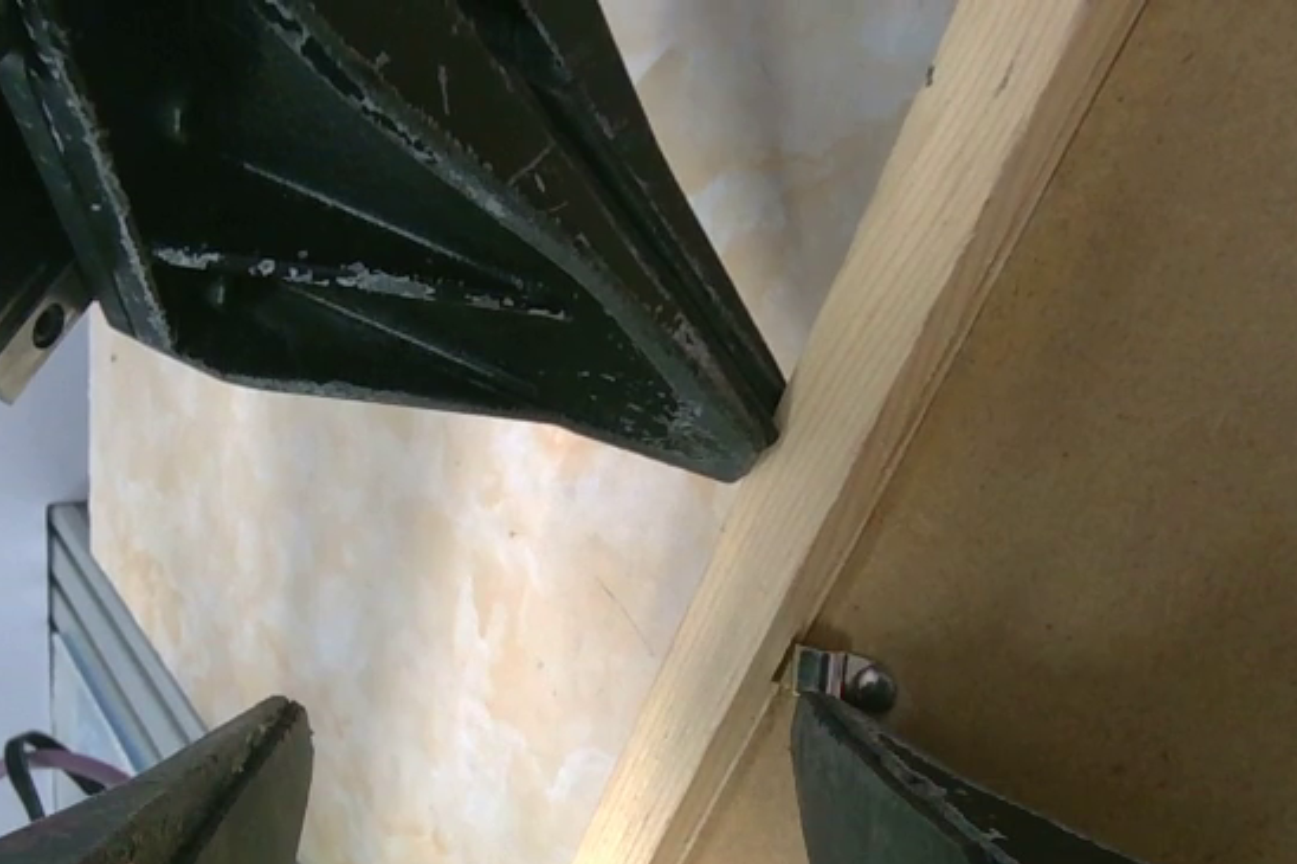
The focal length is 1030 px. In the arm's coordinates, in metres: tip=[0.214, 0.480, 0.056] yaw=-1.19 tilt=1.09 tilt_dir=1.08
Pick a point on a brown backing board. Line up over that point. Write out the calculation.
Brown backing board: pixel (1210, 592)
Going straight down, the gripper lands at: (659, 694)
Gap right in the image ~ 0.074 m
Gap up in the image ~ 0.024 m
Image right, in the arm's axes = (cos(yaw), sin(yaw)) = (cos(-1.19), sin(-1.19)) = (0.372, -0.928)
Image up, in the arm's axes = (-sin(yaw), cos(yaw)) = (0.928, 0.372)
Move = gap right * image right + gap up * image up = 0.074 * (0.372, -0.928) + 0.024 * (0.928, 0.372) = (0.050, -0.060) m
Goal = tip + move = (0.214, 0.480) + (0.050, -0.060) = (0.264, 0.420) m
Distance to move = sqrt(0.050**2 + (-0.060)**2) = 0.078 m
Lined up to begin with (within 0.02 m)? 0.078 >= 0.02, so no
